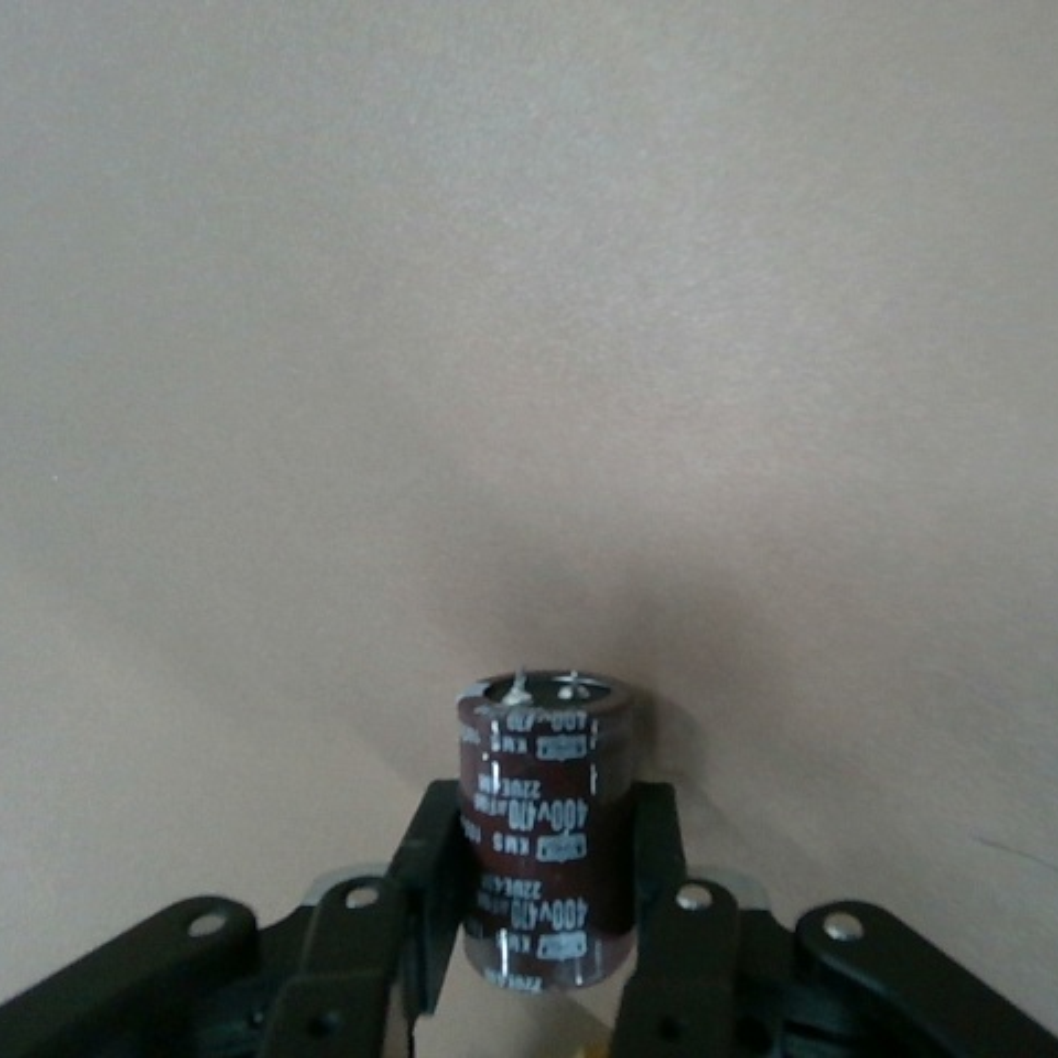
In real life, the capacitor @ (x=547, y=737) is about 0.051 meters long.
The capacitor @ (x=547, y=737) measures 0.027 meters across.
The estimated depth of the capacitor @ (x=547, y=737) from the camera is 0.133 meters.
